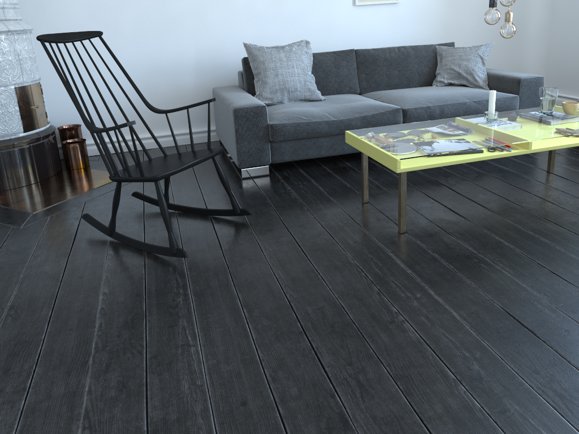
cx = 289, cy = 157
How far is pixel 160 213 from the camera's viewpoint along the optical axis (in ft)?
9.12

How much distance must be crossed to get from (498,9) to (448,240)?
334 centimetres

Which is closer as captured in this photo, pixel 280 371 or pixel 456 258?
pixel 280 371

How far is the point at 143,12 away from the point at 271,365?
3.17 meters

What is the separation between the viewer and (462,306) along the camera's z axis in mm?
1780

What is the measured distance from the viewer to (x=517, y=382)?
1413 millimetres

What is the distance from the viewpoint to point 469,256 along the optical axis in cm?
212

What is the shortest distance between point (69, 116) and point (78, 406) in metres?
2.98

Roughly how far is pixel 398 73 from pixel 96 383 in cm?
336

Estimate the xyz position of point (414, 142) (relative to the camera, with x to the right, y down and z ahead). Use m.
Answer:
(2.63, -0.33, 10.47)

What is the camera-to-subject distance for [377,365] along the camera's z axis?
1512 mm

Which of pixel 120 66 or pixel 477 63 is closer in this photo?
pixel 120 66

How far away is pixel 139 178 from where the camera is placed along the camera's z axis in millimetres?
2201

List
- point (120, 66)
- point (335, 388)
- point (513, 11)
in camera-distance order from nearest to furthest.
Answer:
point (335, 388) → point (120, 66) → point (513, 11)

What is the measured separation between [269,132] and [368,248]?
48.7 inches

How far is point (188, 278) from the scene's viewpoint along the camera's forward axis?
212 centimetres

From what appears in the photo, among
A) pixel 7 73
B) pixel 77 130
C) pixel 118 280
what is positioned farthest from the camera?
pixel 77 130

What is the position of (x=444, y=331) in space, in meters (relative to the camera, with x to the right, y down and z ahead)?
(0.51, 0.58, 1.65)

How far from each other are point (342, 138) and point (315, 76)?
802mm

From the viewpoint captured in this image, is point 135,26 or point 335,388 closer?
point 335,388

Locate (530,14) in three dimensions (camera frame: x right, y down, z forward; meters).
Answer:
(2.36, -1.41, 4.89)

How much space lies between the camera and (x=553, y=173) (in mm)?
3063

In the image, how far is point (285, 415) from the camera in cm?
134
